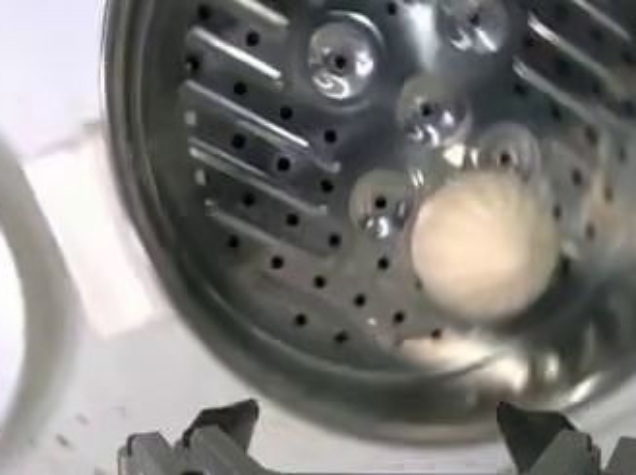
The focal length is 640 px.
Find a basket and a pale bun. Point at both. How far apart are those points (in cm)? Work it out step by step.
Basket: pixel (287, 120), depth ≈ 31.2 cm
Pale bun: pixel (486, 242), depth ≈ 30.5 cm
Offset in the image plane ≈ 11.4 cm
Depth offset = 31.2 - 30.5 = 0.7 cm
Total distance = √(offset in the image plane² + depth offset²) = √(11.4² + 0.7²) = 11.4 cm
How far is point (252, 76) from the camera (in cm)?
30.4
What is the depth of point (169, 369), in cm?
47.2
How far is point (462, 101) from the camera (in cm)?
32.9
